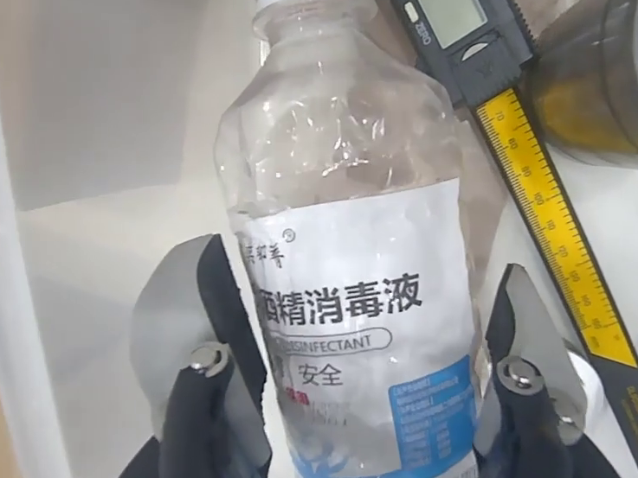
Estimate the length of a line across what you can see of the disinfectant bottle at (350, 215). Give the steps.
Real span ~ 5.6 cm
Edges: (238, 243), (464, 187)
Span in pixels = sqrt((464 - 238)**2 + (243 - 187)**2) = 233 px
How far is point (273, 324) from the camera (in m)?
0.099
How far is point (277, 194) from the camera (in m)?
0.089
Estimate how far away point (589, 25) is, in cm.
8.4
